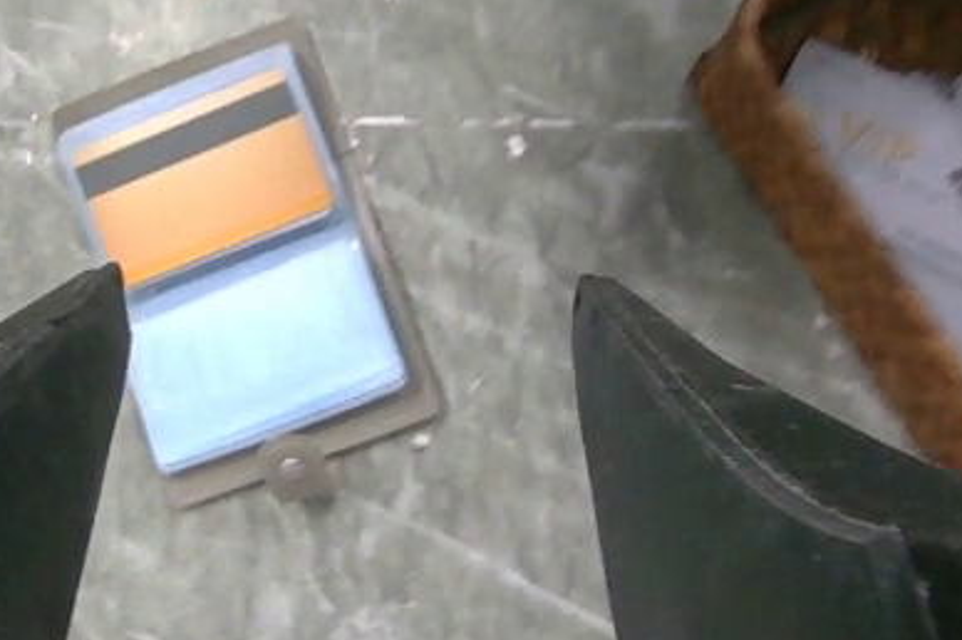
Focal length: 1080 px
Would the thin credit card at (207, 177) be cut away before the middle if you cropped the photo bit by bit from its left side? yes
In a selfie-style mirrored version of this photo, is the thin credit card at (207, 177) on the right side? yes
